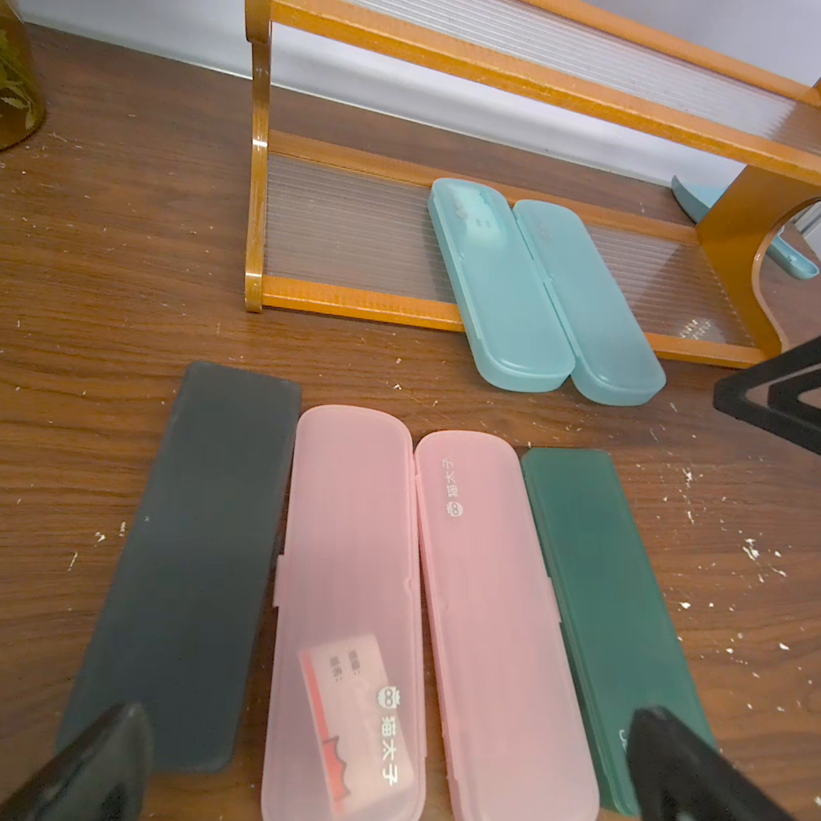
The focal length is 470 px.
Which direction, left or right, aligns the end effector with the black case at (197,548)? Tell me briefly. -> Left.
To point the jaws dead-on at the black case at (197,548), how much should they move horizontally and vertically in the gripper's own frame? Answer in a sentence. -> It's 9.9 cm left and 5.4 cm down in the gripper's frame.
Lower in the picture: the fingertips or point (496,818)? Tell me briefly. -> In the picture, point (496,818) appears lower than the fingertips.
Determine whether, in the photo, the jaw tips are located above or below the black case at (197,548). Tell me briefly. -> The jaw tips appear below the black case at (197,548) in the photo.
